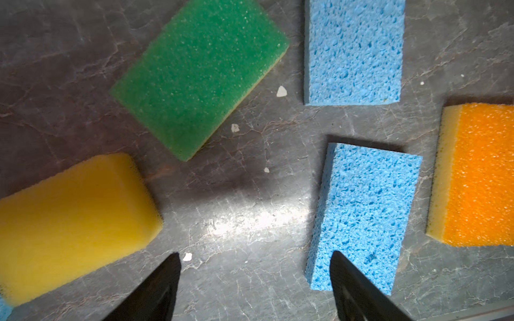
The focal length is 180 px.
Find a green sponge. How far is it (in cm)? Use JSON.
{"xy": [220, 45], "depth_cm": 13.0}
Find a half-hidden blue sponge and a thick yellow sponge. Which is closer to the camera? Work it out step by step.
Half-hidden blue sponge: at (370, 177), depth ≈ 14.9 cm
Thick yellow sponge: at (83, 218), depth ≈ 12.6 cm
Compare the depths: 12.6 < 14.9
Closer to the camera: thick yellow sponge
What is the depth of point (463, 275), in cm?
18.5
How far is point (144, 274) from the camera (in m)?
0.162
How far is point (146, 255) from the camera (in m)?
0.160
